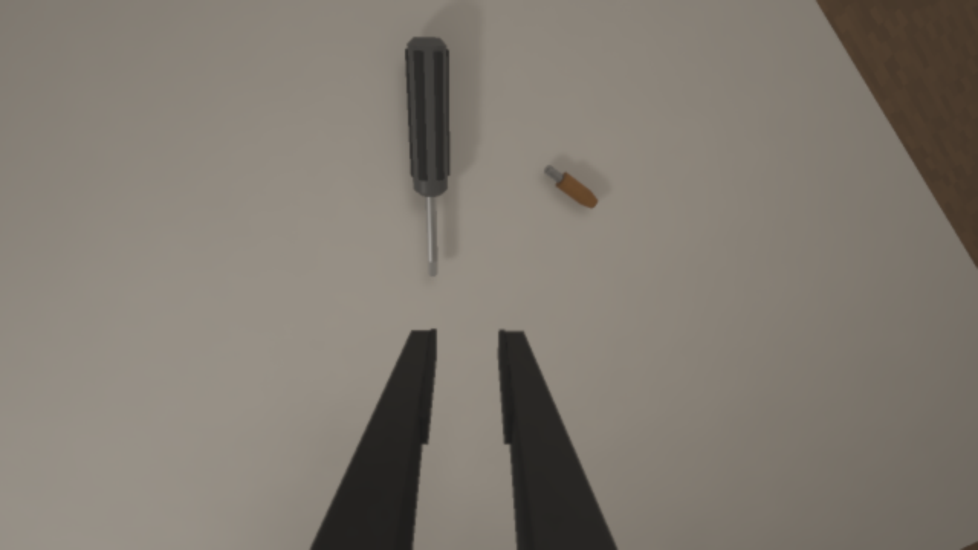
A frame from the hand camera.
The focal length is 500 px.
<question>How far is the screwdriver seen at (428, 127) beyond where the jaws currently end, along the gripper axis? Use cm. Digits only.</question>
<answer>13.2</answer>
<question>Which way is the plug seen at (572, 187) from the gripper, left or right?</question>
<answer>right</answer>
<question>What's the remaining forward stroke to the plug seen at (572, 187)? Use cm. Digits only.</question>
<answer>14.4</answer>
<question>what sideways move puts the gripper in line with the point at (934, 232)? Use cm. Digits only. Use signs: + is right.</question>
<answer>+29.0</answer>
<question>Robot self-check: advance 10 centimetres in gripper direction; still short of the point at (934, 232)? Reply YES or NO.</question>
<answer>YES</answer>
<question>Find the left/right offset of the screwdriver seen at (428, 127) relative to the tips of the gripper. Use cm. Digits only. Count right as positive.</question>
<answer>-1.9</answer>
